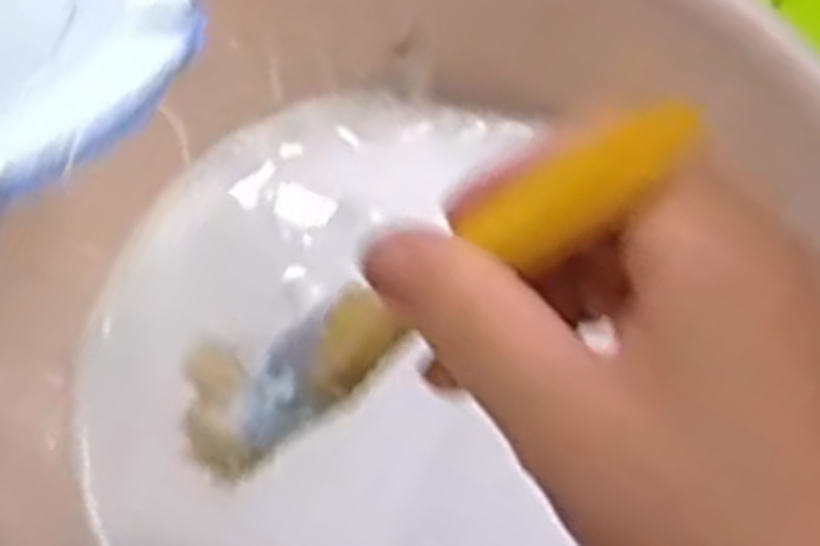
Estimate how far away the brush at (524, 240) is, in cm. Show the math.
Opposite edges: (185, 441), (686, 105)
Physical span across the line of sight ≈ 13.5 cm
Span in the image = √((686 - 185)² + (441 - 105)²) = 603 px
Focal length ≈ 1400 px
Depth = focal length · physical span / span in the image = 1400 · 13.5 / 603 = 31.3 cm
